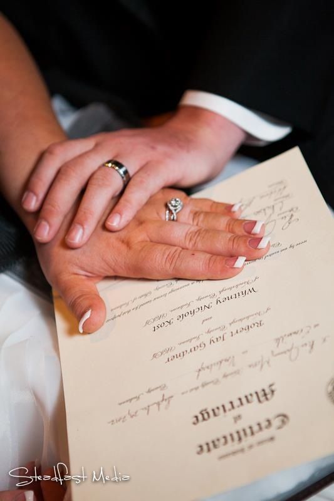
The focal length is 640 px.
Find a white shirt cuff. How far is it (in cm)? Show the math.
Location: (240, 116)
Edges: (185, 92), (284, 136)
Apparent span = sqrt((284 - 185)^2 + (136 - 92)^2) = 108 px
Physical span: about 8.5 cm
Depth = focal length * physical span / apparent span = 640 * 8.5 / 108 = 50.4 cm
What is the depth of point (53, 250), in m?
0.44
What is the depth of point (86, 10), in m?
0.59
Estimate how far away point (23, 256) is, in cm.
47.8
